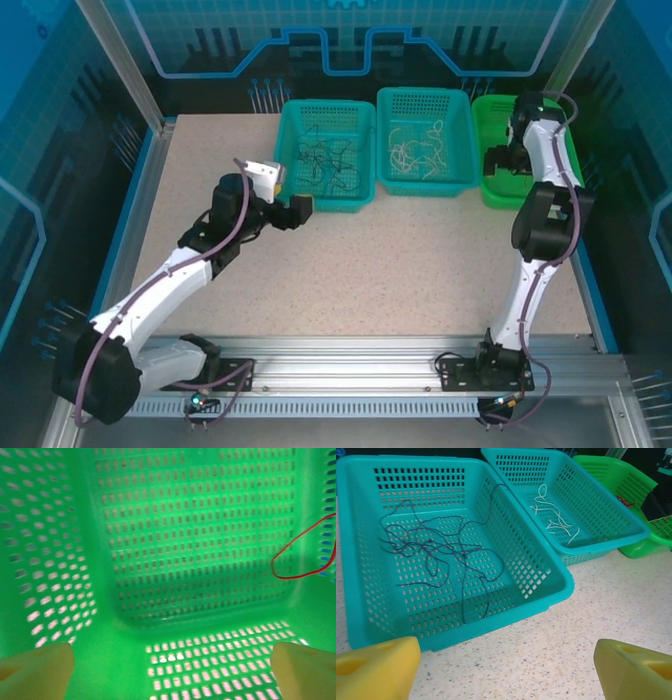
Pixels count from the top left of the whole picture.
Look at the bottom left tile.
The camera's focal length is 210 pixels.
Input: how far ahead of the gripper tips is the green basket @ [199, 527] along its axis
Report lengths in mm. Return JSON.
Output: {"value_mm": 130}
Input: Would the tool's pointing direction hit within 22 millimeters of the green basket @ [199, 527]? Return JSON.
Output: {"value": false}
